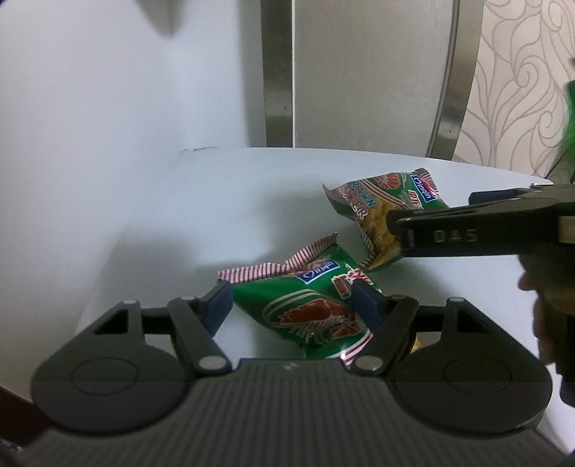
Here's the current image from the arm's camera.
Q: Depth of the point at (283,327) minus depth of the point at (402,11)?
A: about -160 mm
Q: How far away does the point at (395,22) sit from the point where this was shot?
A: about 318 mm
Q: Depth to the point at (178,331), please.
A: about 77 mm
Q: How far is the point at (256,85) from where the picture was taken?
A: about 452 mm
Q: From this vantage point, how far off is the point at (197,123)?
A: about 516 mm
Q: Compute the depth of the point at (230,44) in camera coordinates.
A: about 401 mm
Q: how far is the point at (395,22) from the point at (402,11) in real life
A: about 25 mm
